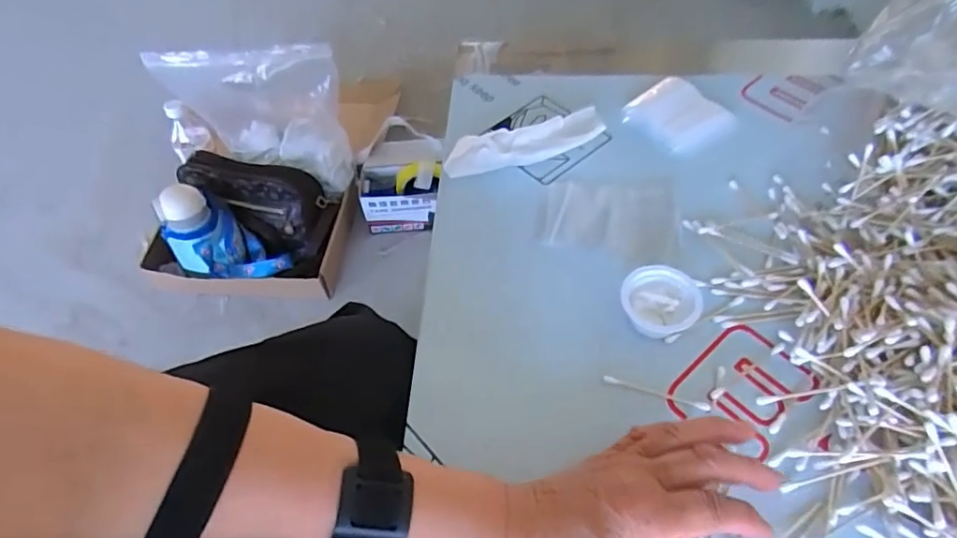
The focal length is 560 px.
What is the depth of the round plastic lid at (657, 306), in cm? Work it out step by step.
Edges: (620, 301), (703, 301)
Actual size ≈ 6.0 cm
Apparent size = 703 - 620 = 83 px
Distance from the camera = focal length * actual size / apparent size = 560 * 6.0 / 83 = 40.5 cm
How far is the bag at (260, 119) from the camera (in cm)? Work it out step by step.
Edges: (148, 71), (337, 71)
Actual size ≈ 32.6 cm
Apparent size = 337 - 148 = 189 px
Distance from the camera = focal length * actual size / apparent size = 560 * 32.6 / 189 = 96.6 cm
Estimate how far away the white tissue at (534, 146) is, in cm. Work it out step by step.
Edges: (443, 166), (606, 127)
Actual size ≈ 15.2 cm
Apparent size = sqrt((606 - 443)^2 + (166 - 127)^2) = 168 px
Distance from the camera = focal length * actual size / apparent size = 560 * 15.2 / 168 = 50.7 cm
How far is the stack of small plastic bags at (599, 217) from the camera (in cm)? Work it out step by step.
Edges: (536, 223), (679, 223)
Actual size ≈ 12.1 cm
Apparent size = 679 - 536 = 143 px
Distance from the camera = focal length * actual size / apparent size = 560 * 12.1 / 143 = 47.4 cm
